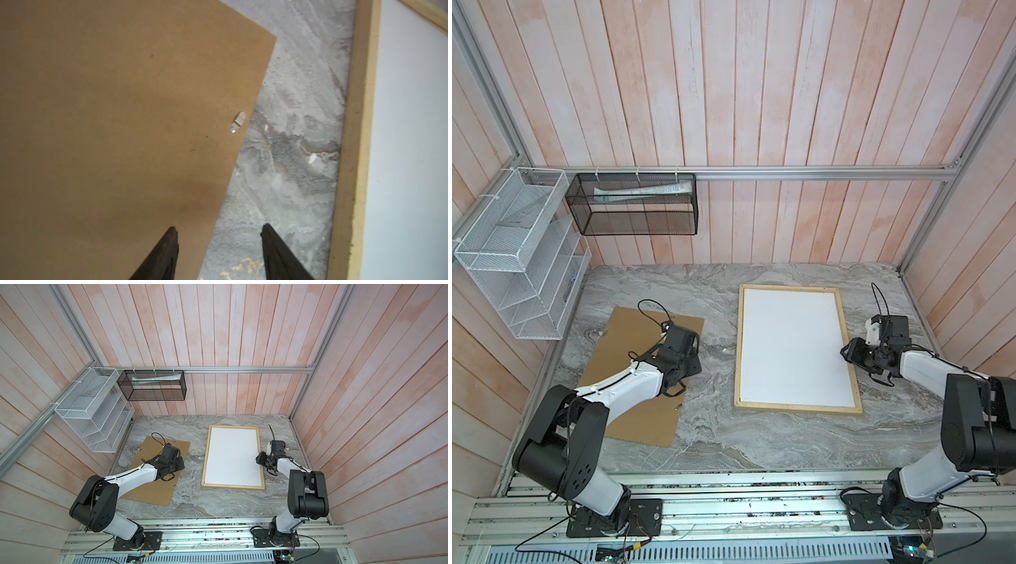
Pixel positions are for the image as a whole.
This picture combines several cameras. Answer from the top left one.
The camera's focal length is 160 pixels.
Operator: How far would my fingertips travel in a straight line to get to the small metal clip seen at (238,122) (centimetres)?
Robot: 9.5cm
